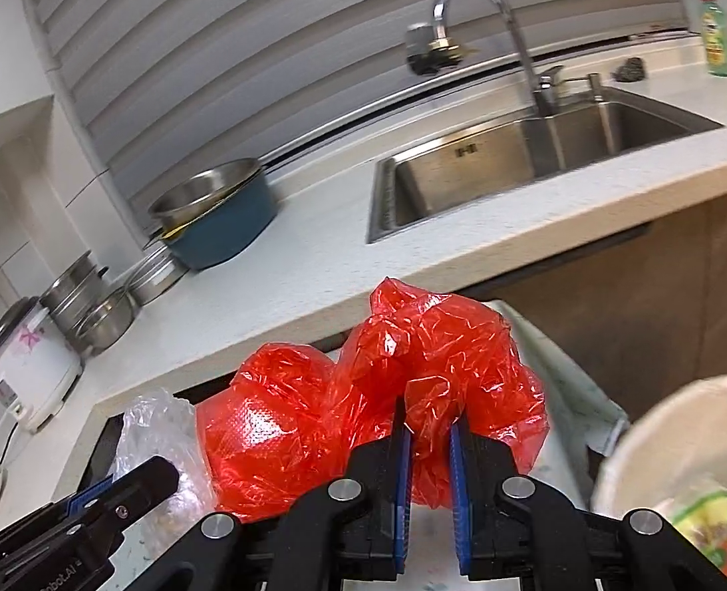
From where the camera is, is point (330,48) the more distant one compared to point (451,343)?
yes
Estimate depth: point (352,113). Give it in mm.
926
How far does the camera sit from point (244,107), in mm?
923
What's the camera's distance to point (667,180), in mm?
360
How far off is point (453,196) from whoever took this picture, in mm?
872
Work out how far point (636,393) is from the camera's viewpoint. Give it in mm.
563
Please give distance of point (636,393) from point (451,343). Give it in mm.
620
